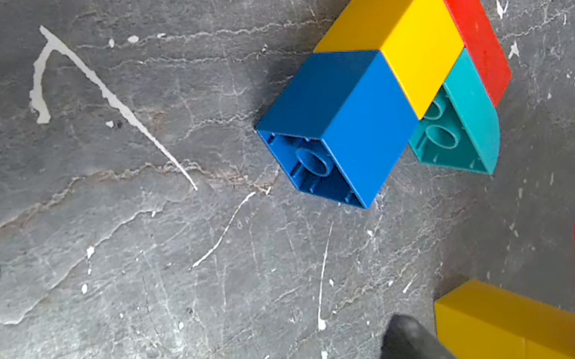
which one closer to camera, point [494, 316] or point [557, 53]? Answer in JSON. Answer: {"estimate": "point [494, 316]"}
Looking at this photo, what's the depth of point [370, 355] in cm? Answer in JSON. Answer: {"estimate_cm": 24.0}
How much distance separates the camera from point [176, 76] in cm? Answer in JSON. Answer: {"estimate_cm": 15.6}
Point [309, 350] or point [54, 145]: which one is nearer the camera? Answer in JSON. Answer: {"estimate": "point [54, 145]"}
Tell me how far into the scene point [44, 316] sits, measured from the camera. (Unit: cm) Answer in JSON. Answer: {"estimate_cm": 13.9}
